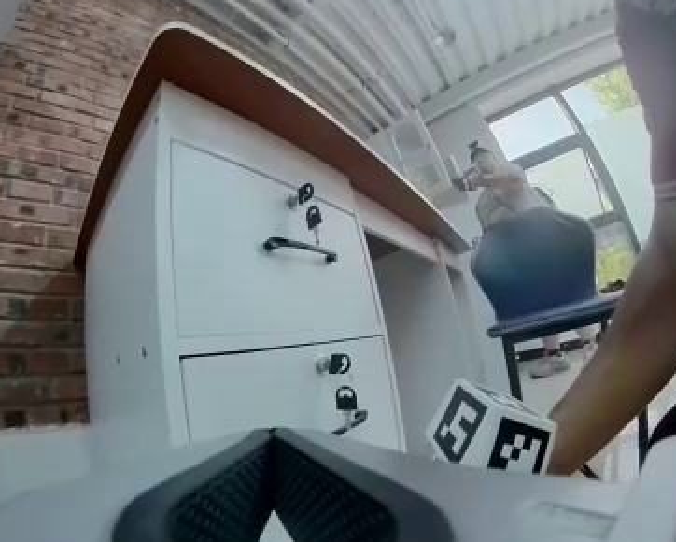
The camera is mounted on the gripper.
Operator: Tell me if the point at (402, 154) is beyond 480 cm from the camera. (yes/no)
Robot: No.
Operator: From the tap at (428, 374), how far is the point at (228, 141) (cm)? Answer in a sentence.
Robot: I don't see any tap in this image.
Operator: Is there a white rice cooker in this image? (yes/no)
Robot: No.
